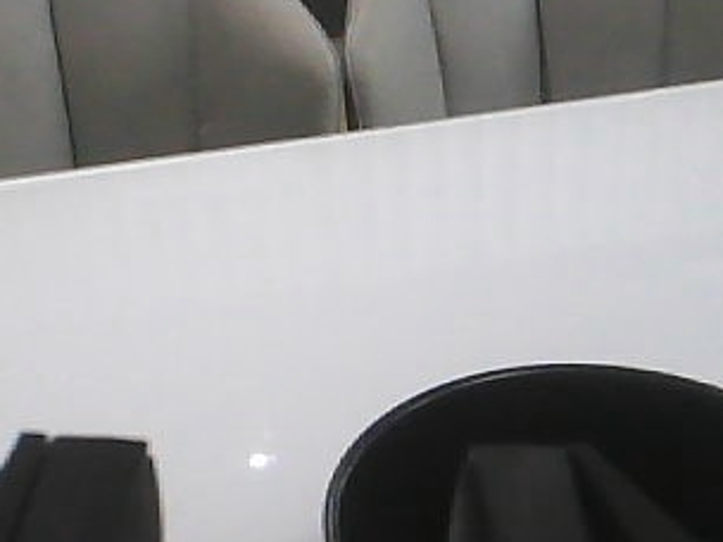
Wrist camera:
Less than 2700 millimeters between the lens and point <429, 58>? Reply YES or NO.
YES
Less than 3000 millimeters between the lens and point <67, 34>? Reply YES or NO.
YES
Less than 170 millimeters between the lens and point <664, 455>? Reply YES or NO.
NO
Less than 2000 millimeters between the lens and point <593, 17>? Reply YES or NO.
YES
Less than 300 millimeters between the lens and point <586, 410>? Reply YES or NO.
NO
